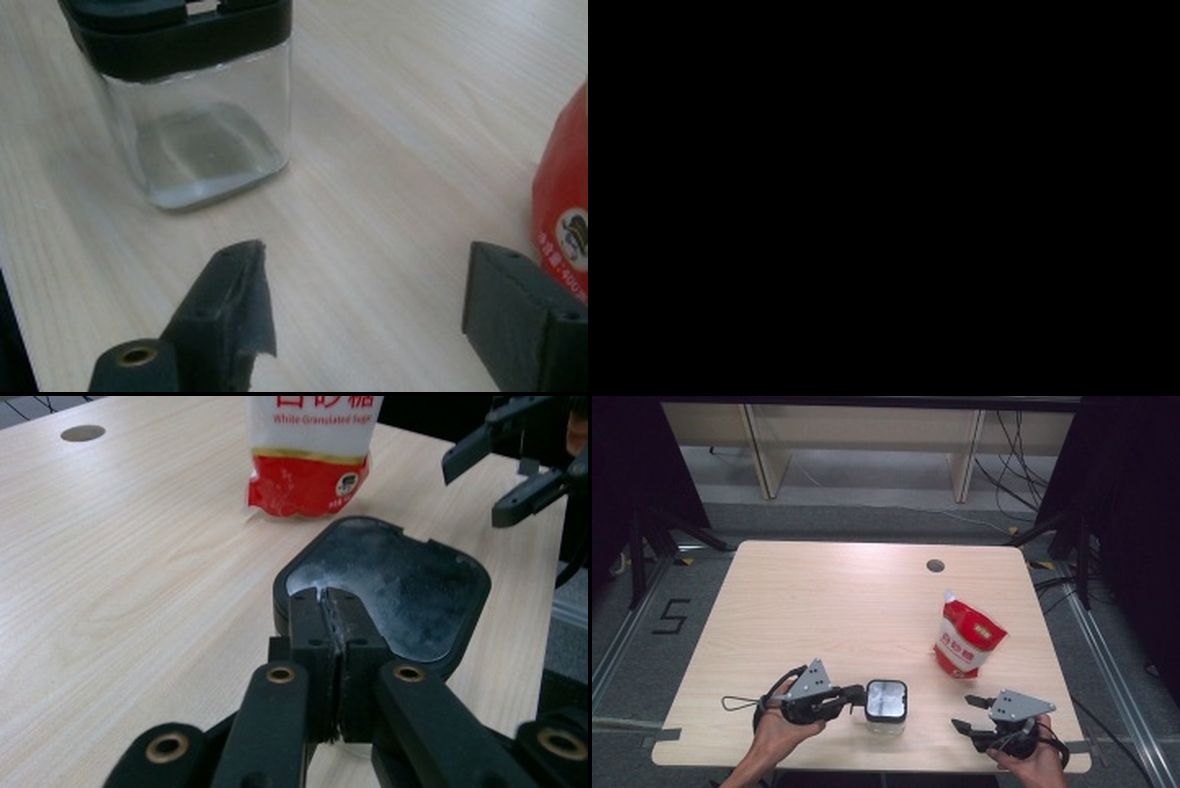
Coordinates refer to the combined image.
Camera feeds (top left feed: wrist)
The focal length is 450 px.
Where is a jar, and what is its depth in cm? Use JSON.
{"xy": [197, 120], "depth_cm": 16.7}
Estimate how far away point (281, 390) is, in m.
0.15
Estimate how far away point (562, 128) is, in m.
0.18
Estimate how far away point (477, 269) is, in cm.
9.5
